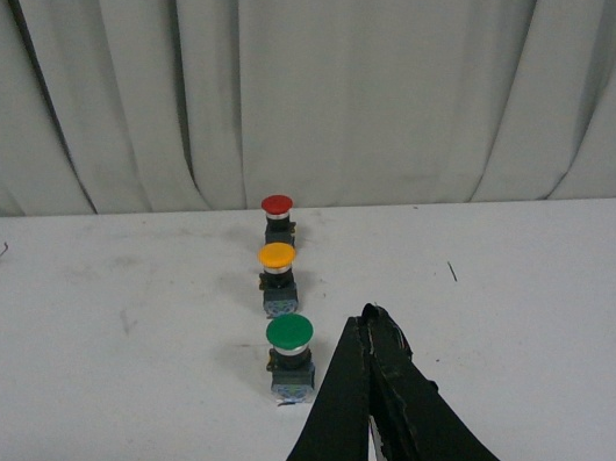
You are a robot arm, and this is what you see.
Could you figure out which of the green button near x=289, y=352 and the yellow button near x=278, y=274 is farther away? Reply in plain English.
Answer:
I think the yellow button.
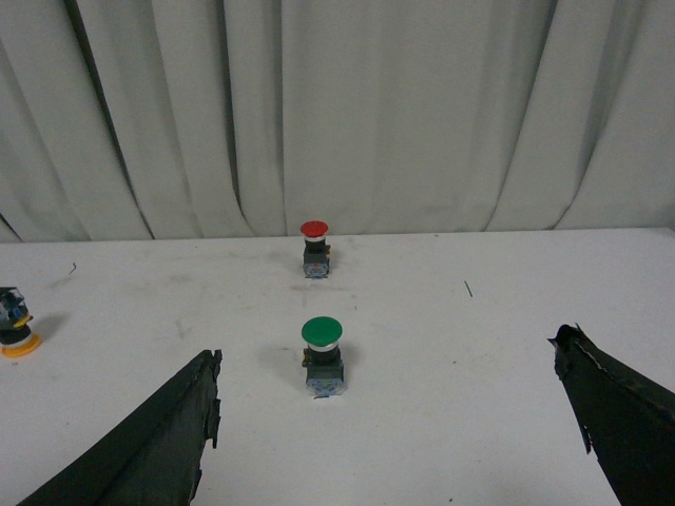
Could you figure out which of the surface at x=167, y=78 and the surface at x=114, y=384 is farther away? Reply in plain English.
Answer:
I think the surface at x=167, y=78.
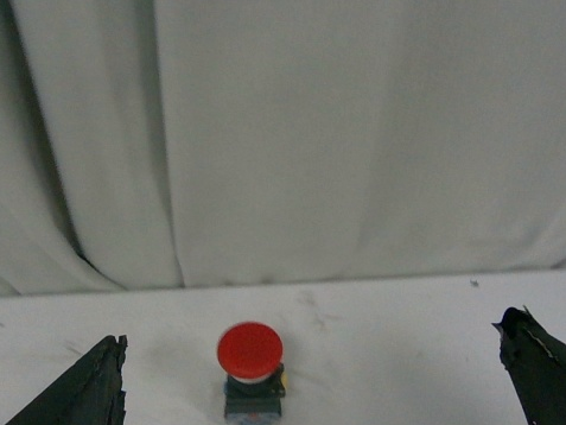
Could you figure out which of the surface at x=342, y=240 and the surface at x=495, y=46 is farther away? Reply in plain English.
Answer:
I think the surface at x=342, y=240.
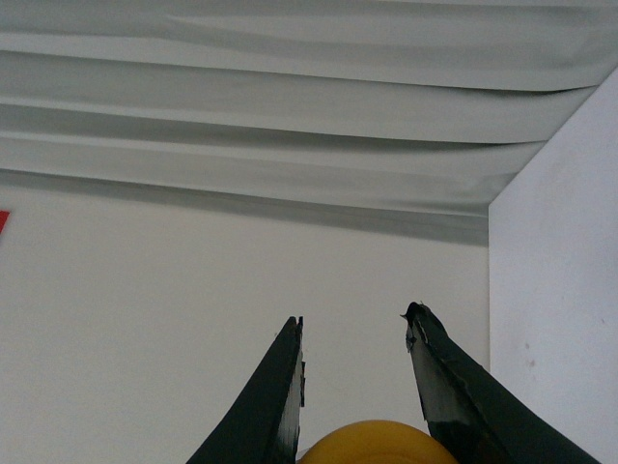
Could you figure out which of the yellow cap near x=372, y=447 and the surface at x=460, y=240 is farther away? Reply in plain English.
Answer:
I think the surface at x=460, y=240.
